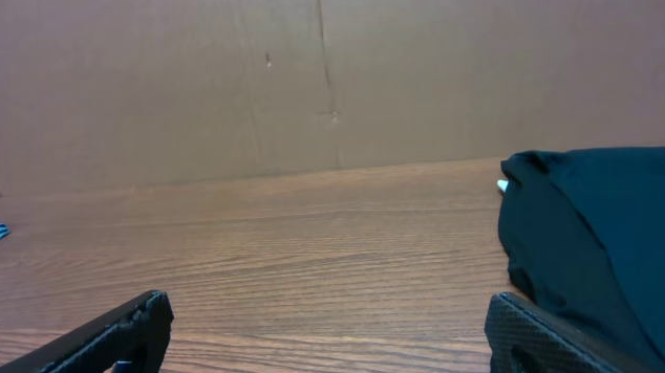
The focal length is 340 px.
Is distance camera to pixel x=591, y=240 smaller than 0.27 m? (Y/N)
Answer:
N
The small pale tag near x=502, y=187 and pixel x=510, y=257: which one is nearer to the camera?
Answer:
pixel x=510, y=257
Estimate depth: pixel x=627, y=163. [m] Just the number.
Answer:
0.45
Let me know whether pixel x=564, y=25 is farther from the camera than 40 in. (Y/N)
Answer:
N
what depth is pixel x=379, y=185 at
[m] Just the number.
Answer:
0.56
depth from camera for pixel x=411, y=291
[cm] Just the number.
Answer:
34
